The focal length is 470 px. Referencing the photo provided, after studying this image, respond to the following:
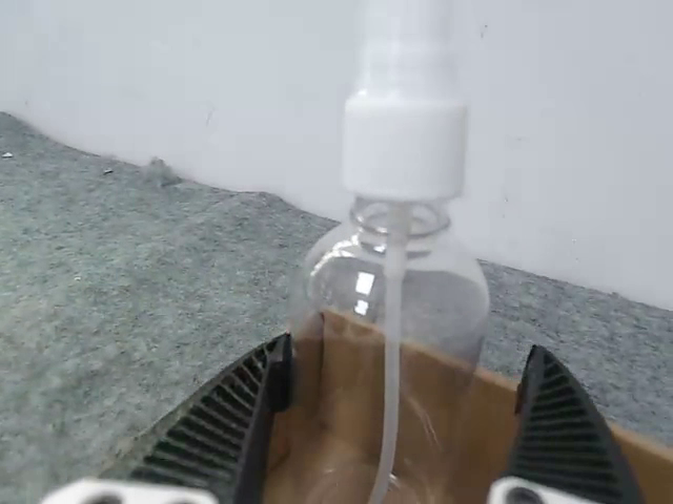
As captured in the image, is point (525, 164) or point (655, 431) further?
point (525, 164)

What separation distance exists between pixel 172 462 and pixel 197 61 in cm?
31.5

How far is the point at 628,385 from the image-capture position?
19.9 cm

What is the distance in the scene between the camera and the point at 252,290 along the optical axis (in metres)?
0.248

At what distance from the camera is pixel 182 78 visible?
0.346 meters

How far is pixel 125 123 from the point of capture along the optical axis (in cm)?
39.3

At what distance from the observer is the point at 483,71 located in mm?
248

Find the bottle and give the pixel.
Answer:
(363, 305)

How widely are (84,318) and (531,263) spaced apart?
0.776 feet

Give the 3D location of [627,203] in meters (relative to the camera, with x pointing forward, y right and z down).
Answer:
(0.241, 0.142, -0.025)

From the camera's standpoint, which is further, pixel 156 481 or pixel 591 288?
pixel 591 288

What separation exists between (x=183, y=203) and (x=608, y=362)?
0.908 ft

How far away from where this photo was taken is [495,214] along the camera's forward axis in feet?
0.903

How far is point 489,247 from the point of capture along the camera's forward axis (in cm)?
28.5

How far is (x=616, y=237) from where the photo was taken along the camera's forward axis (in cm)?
25.0

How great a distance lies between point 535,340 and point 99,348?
0.196 meters

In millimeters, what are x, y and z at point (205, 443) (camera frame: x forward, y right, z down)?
(85, -25, 34)

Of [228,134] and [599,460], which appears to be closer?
[599,460]
